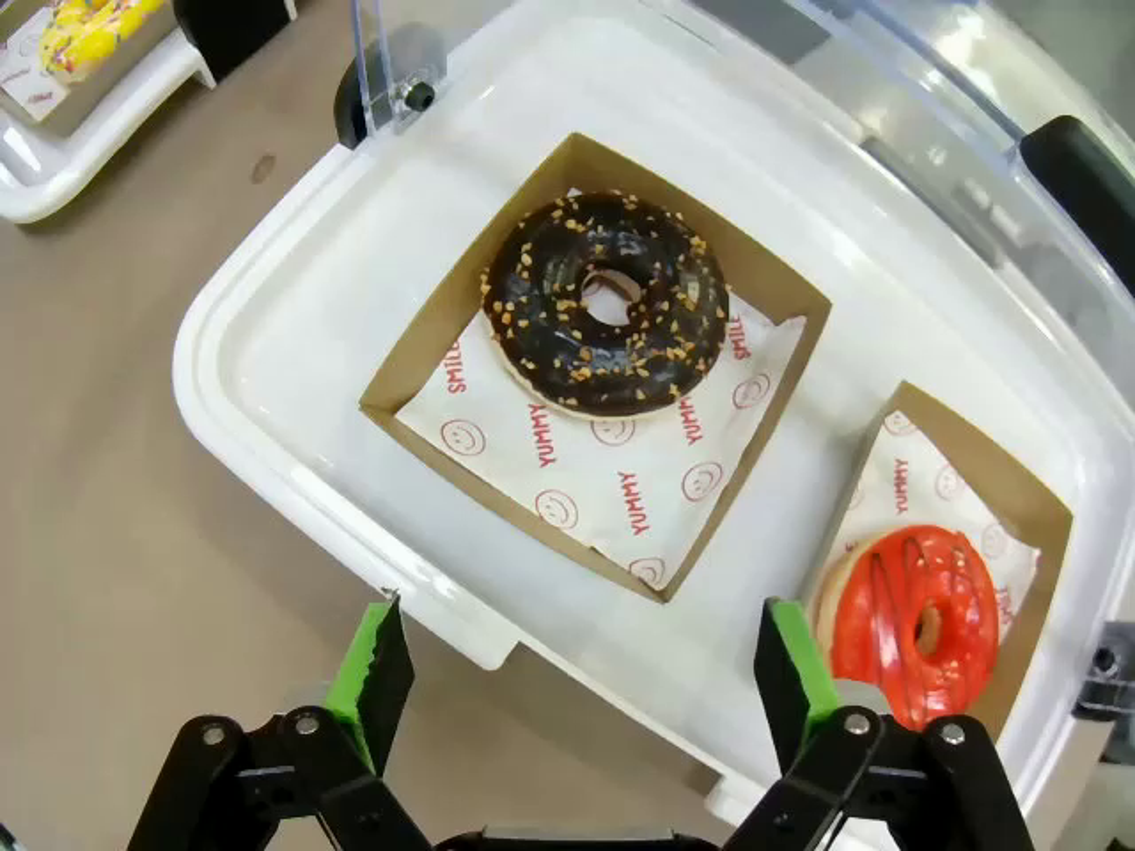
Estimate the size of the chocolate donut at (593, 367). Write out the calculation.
True size: about 8.9 cm
Edges: (547, 206), (670, 403)
Apparent size = sqrt((670 - 547)^2 + (403 - 206)^2) = 232 px
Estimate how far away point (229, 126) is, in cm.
25.9
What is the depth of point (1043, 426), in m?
0.289
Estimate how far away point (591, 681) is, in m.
0.218
